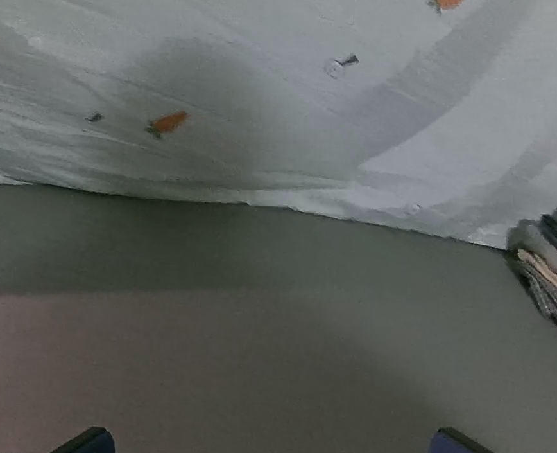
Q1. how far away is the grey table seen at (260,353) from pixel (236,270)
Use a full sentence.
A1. The 3D distance between pixel (236,270) and the grey table seen at (260,353) comes to 0.173 meters.

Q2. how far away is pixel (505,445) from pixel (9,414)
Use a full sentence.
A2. The 3D distance between pixel (9,414) and pixel (505,445) comes to 0.525 meters.

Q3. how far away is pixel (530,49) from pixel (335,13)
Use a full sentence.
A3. The 3D distance between pixel (335,13) and pixel (530,49) comes to 0.374 meters.

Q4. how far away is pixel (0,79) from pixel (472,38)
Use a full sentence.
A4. The 3D distance between pixel (472,38) and pixel (0,79) comes to 0.819 meters.

